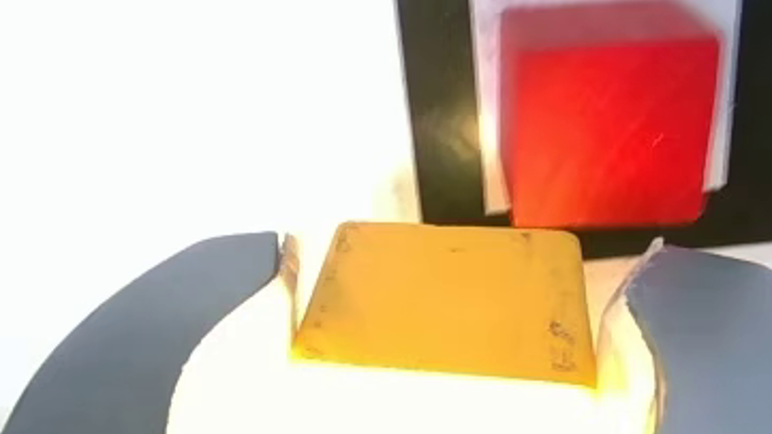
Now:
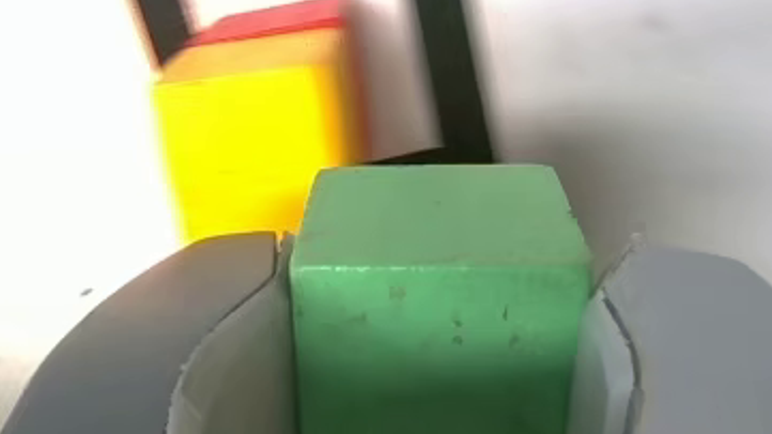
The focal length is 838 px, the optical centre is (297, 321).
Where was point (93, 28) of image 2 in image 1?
[341, 1]
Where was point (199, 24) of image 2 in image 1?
[479, 11]
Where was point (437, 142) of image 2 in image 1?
[731, 182]
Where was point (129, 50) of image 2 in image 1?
[381, 32]
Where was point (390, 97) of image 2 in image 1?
hidden
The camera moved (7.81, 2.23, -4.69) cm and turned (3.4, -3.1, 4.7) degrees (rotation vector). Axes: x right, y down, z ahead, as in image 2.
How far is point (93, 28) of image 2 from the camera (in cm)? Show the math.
Match in image 1: (341, 1)
Lens distortion: small
Corrected for the turn = (341, 1) rotated by (-3.4, 3.1, -4.7) degrees = (361, 51)
Shift in x = 361 - 93 = 268 px
Pixels from centre = 361 - 297 = 64 px
Depth = (focal length × move right - pixels from centre × move ahead) / shift = (838 × 7.81 - 64 × (-4.69)) / 268 = (6544.78 - (-300.16)) / 268 = 6844.94 / 268 = 25.5 cm
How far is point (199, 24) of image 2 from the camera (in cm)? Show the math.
Match in image 1: (479, 11)
Lens distortion: small
Corrected for the turn = (479, 11) rotated by (-3.4, 3.1, -4.7) degrees = (499, 47)
Shift in x = 499 - 199 = 300 px
Pixels from centre = 499 - 297 = 202 px
Depth = (focal length × move right - pixels from centre × move ahead) / shift = (838 × 7.81 - 202 × (-4.69)) / 300 = (6544.78 - (-947.38)) / 300 = 7492.16 / 300 = 25.0 cm
